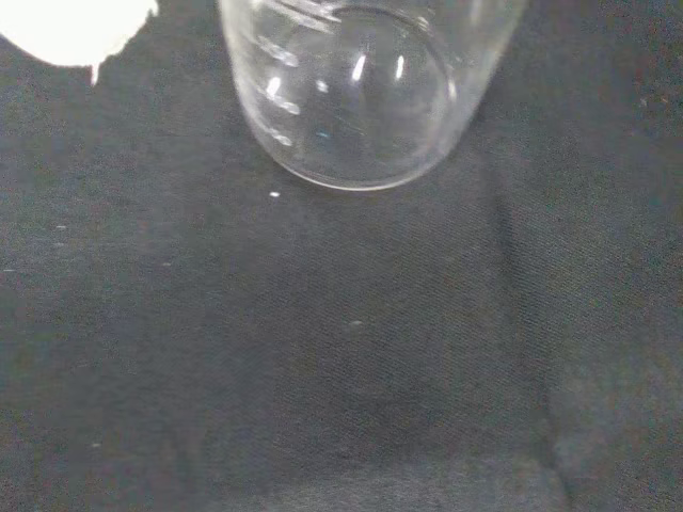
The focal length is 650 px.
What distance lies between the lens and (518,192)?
6.94 inches

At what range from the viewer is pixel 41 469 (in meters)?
0.148

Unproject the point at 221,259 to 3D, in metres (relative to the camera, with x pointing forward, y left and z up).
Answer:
(0.166, 0.031, -0.001)

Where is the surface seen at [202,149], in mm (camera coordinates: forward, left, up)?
(175, 38, 29)

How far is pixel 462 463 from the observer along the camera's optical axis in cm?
15.3

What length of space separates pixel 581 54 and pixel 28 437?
0.178 meters

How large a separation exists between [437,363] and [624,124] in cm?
8.8

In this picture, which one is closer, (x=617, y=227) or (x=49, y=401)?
(x=49, y=401)

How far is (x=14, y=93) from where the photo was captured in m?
0.177

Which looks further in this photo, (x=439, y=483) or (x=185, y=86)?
(x=185, y=86)

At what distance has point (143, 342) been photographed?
0.158 metres

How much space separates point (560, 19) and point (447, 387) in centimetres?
11.5

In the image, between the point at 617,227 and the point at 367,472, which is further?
the point at 617,227

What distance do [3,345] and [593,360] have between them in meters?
0.143

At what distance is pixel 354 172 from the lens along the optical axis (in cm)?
17.1

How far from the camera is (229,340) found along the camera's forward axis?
0.159 meters

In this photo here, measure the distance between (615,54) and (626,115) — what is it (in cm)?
2.0

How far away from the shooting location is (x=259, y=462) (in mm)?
151

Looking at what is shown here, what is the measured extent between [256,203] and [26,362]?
67 millimetres

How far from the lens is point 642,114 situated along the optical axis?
0.186 m

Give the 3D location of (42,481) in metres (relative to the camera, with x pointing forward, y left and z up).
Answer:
(0.147, 0.068, -0.050)
